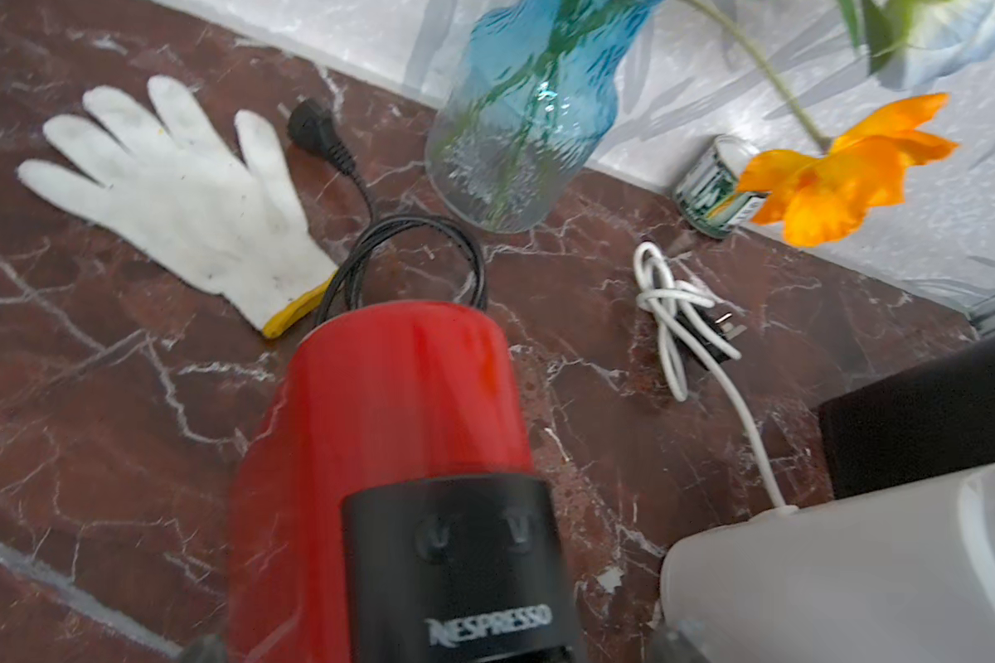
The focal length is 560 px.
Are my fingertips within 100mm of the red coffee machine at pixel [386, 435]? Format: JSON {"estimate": true}
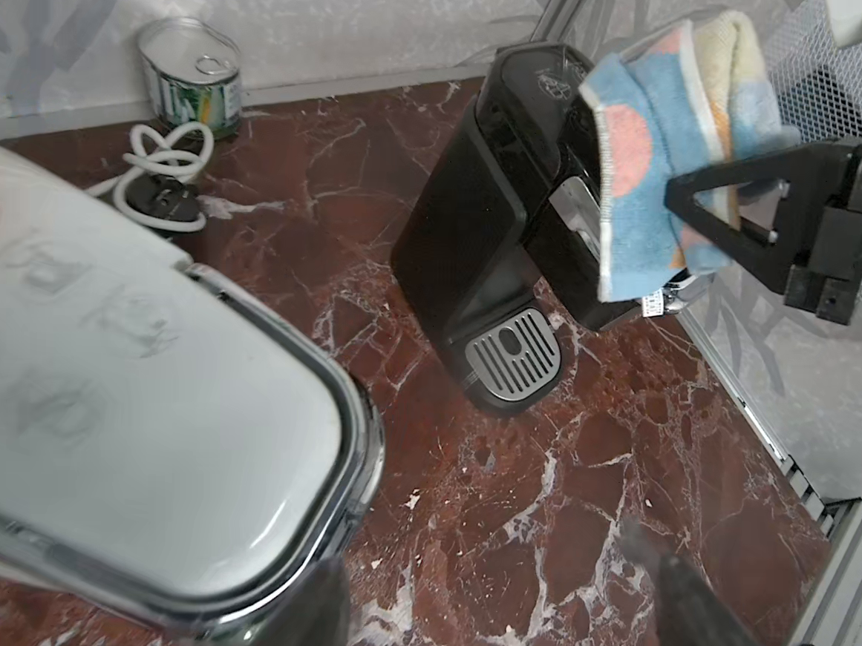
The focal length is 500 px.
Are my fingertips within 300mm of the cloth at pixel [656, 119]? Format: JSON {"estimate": true}
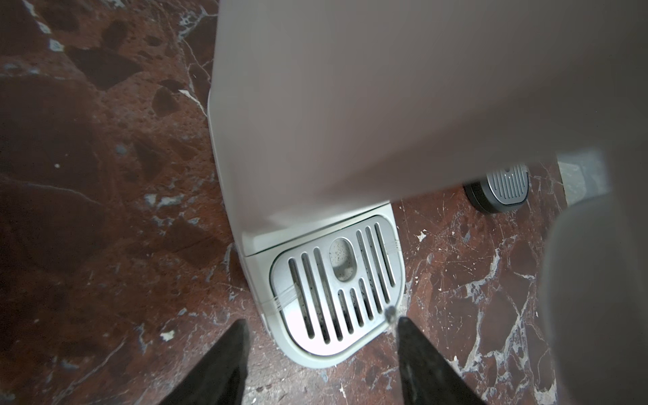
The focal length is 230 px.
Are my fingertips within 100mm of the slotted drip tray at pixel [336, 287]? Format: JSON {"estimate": true}
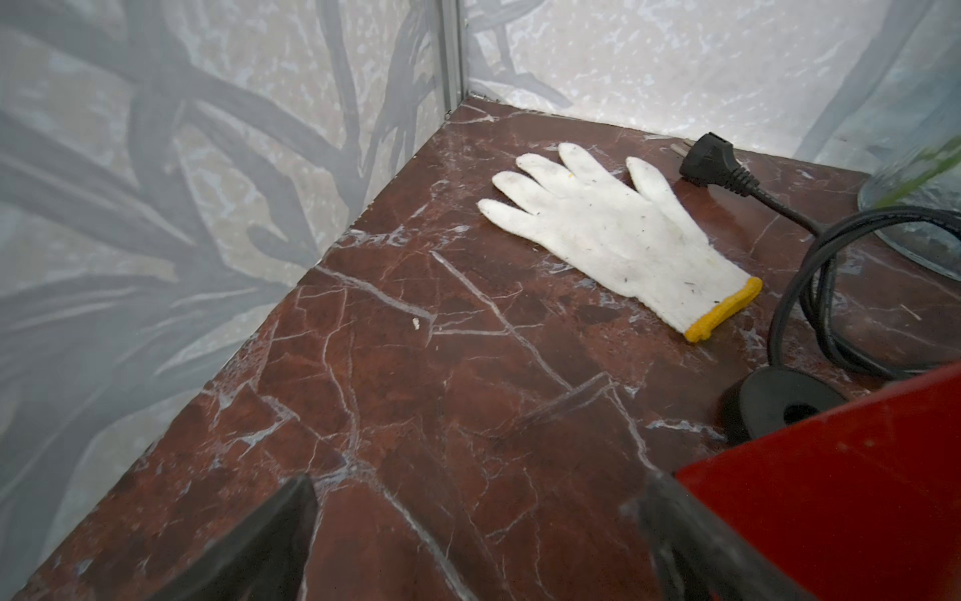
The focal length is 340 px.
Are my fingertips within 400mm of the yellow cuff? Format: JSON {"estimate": true}
